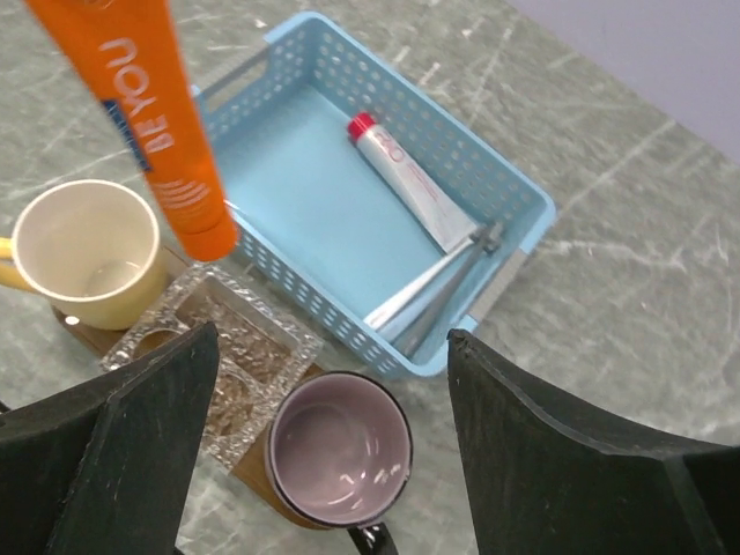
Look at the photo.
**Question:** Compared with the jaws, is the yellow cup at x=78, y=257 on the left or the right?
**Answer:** left

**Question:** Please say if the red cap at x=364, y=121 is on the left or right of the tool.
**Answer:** right

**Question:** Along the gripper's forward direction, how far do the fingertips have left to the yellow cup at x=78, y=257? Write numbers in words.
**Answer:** one hundred fifty-five millimetres

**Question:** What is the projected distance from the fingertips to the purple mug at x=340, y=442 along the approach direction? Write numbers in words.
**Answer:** sixty-four millimetres

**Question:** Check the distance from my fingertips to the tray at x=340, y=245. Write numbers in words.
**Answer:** three hundred twenty-five millimetres

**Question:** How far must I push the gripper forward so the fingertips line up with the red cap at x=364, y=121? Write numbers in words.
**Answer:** three hundred fifty-three millimetres

